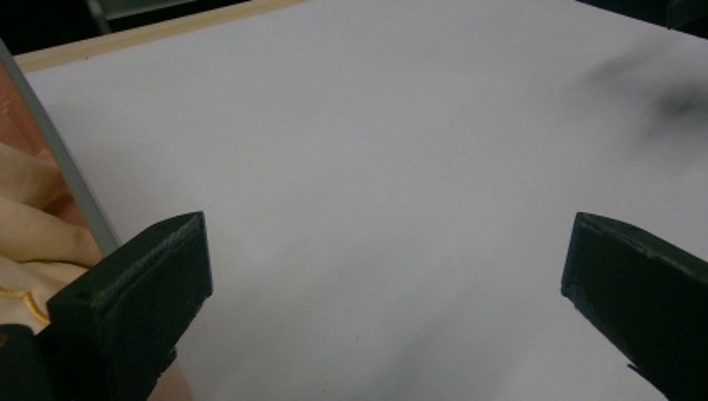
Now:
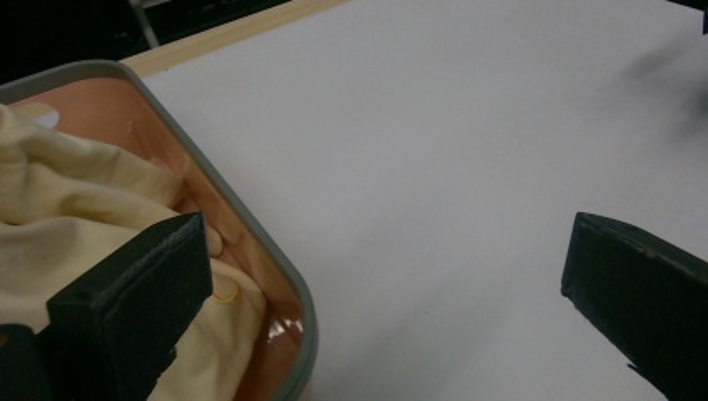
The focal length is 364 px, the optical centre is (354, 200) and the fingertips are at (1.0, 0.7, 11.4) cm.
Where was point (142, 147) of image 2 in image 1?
[26, 135]
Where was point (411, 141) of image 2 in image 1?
[361, 138]
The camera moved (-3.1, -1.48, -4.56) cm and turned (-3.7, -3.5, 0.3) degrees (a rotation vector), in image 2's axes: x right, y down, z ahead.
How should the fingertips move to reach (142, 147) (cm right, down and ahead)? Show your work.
Same point in image 1: (26, 135)
Lens distortion: small
Corrected for the turn = (26, 135) rotated by (3.7, 3.5, -0.3) degrees = (60, 116)
Shift in x = 60 − 142 = -82 px
Pixels from centre = 60 − 354 = -294 px
Depth = (focal length × move right − pixels from centre × move ahead) / shift = (364 × (-3.1) − (-294) × (-4.56)) / (-82) = (-1128.4 − 1340.64) / (-82) = -2469.04 / (-82) = 30.1 cm
Right of the camera = (x − centre x) × depth / focal length = (142 − 354) × 30.1 / 364 = -17.5 cm
Down from the camera = (y − centre y) × depth / focal length = (147 − 200) × 30.1 / 364 = -4.4 cm
From the fingertips = (right, down, depth) − fingertips = (-17.5, -4.4, 30.1) − (1.0, 0.7, 11.4) = (-18.5, -5.1, 18.7) cm
Between the fingers? no
